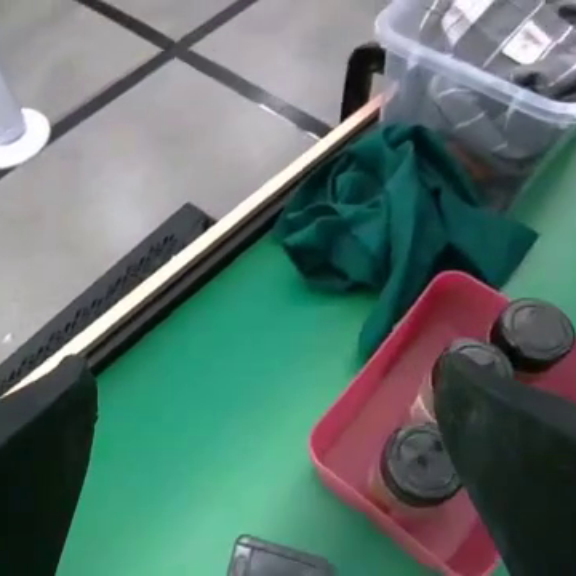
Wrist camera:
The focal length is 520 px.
i need the depth for the small spice container at <413, 479>
Use a full sentence. -> In this image, the depth of the small spice container at <413, 479> is roughly 0.284 m.
is the pink tray at <445, 538> left of the jaws -> no
To point the jaws dead-on at the small spice container at <413, 479>, how much should they move horizontally and vertically in the gripper's own frame? Use a full sentence. -> The gripper is lined up with the small spice container at <413, 479> once it moves 0.097 m to the right and 0.138 m down.
Along the gripper's pointing direction, would the pink tray at <445, 538> lie beyond a 0.42 m advance? -> no
Looking through the gripper camera, what's the vertical distance between the gripper's aim line and the pink tray at <445, 538>? Use a full sentence. -> In the gripper frame, the vertical correction needed to align with the pink tray at <445, 538> is 0.228 m down.
